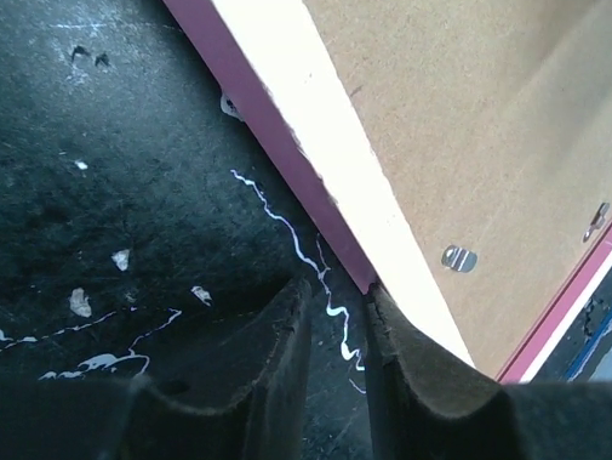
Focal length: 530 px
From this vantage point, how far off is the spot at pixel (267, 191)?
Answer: The z-distance from the camera to the spot at pixel (267, 191) is 12.9 cm.
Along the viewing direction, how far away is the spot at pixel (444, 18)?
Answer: Seen from the camera, the spot at pixel (444, 18) lies at a depth of 13.5 cm.
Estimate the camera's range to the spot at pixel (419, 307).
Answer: The spot at pixel (419, 307) sits 15.9 cm from the camera.
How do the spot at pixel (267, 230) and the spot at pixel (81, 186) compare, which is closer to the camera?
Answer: In this photo, of the spot at pixel (267, 230) and the spot at pixel (81, 186), the one closer to the camera is the spot at pixel (81, 186).
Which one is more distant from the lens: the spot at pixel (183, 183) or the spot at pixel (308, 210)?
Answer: Of the spot at pixel (183, 183) and the spot at pixel (308, 210), the more remote from the camera is the spot at pixel (308, 210).
